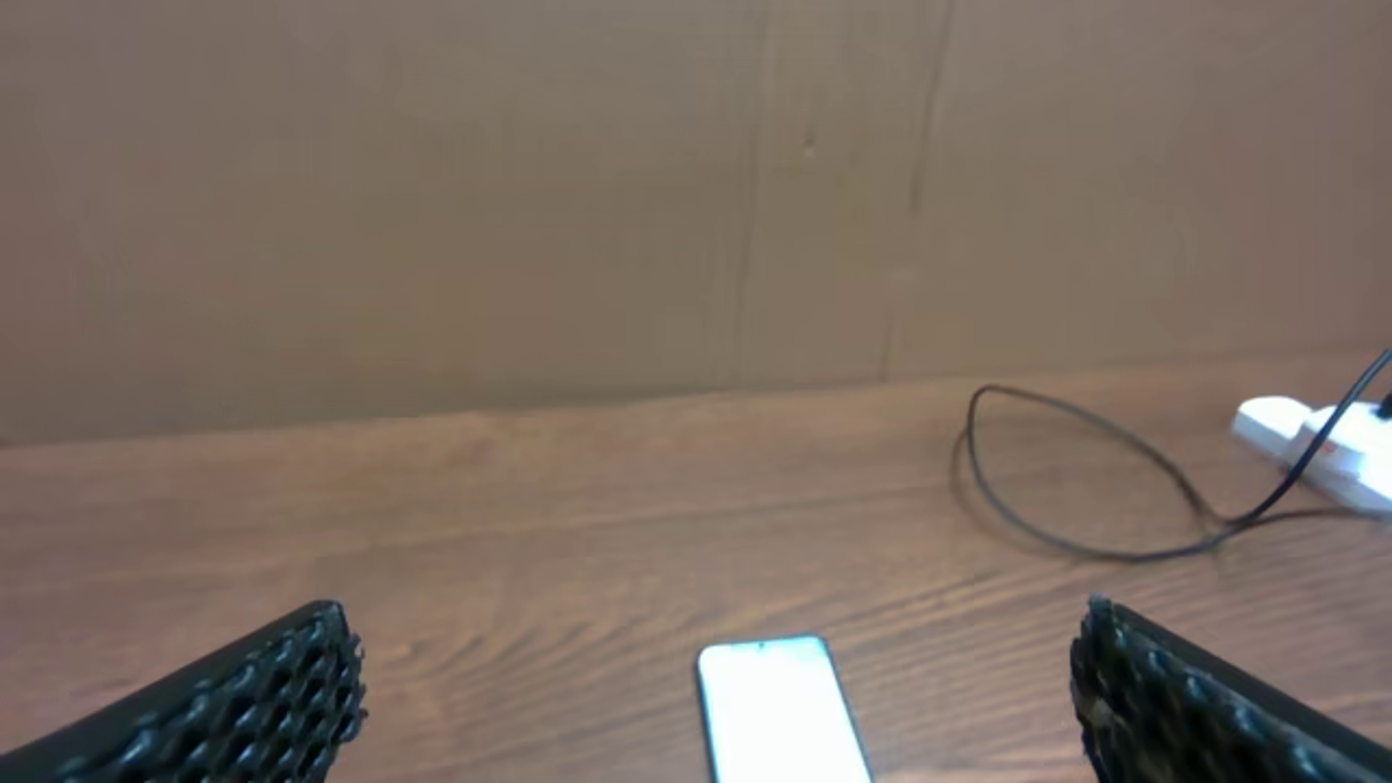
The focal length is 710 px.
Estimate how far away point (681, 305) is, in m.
0.616
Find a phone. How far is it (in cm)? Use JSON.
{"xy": [779, 727], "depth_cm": 36.2}
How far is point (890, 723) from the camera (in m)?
0.374
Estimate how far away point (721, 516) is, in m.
0.513
